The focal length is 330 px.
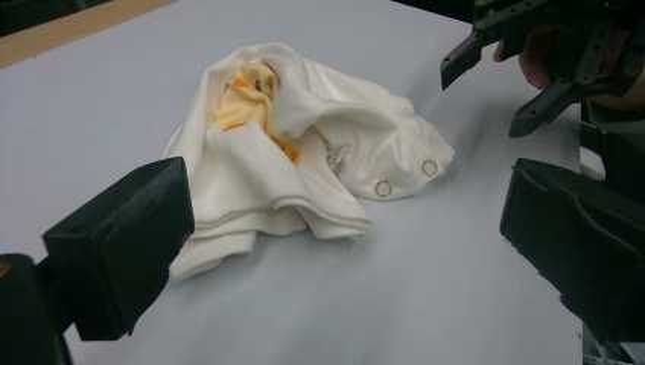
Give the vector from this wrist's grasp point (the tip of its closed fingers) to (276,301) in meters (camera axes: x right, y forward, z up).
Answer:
(-0.036, 0.073, -0.061)

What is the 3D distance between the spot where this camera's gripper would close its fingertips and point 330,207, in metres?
0.092

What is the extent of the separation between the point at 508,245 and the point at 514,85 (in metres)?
0.231

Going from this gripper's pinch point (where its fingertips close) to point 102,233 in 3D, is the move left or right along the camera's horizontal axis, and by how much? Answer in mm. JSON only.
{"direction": "left", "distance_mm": 50}

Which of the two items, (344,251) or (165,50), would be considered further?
(165,50)

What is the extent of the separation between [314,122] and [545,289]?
184 mm

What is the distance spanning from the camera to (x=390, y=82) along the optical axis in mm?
345

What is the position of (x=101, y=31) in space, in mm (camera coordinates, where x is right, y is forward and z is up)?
(-242, 360, 166)

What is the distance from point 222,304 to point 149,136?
0.154 meters

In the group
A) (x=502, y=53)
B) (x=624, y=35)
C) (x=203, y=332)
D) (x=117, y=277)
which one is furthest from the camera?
(x=502, y=53)

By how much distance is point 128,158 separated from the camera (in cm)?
24.2

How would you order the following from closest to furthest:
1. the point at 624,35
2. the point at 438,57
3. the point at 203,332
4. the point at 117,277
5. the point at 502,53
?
1. the point at 117,277
2. the point at 203,332
3. the point at 624,35
4. the point at 502,53
5. the point at 438,57

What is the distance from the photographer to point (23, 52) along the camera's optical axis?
0.350 m

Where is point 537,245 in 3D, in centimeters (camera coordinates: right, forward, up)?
(4.8, 7.3, -1.4)

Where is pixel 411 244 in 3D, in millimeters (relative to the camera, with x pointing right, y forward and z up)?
(60, 216, -41)

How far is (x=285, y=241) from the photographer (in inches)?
8.27

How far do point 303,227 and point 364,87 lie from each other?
0.405ft

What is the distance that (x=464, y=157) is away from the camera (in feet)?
0.919

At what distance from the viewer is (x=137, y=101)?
28.6 cm

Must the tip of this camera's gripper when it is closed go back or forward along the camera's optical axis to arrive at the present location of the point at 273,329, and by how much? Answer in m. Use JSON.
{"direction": "forward", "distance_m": 0.064}

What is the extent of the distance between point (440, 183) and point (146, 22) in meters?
0.375

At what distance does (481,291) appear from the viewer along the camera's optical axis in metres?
0.201

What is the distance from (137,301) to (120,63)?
13.16 inches

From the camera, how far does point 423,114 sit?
31.4 cm

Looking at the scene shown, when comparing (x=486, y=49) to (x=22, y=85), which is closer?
(x=22, y=85)

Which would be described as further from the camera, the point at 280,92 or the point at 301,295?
the point at 280,92

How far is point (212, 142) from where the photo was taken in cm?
21.2
